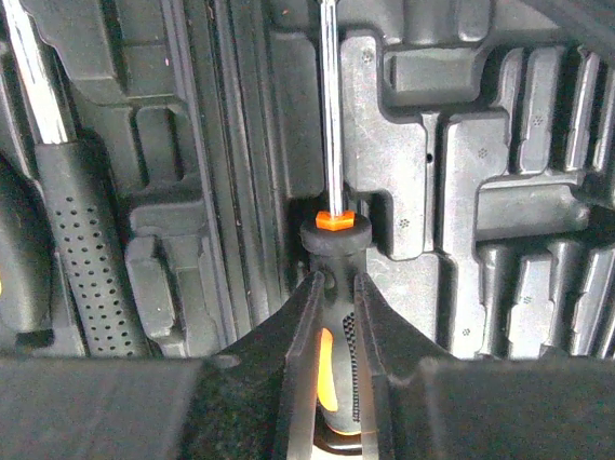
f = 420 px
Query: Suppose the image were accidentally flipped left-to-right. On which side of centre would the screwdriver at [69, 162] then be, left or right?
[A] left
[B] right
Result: B
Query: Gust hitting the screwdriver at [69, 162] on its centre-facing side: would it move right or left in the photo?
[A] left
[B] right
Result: A
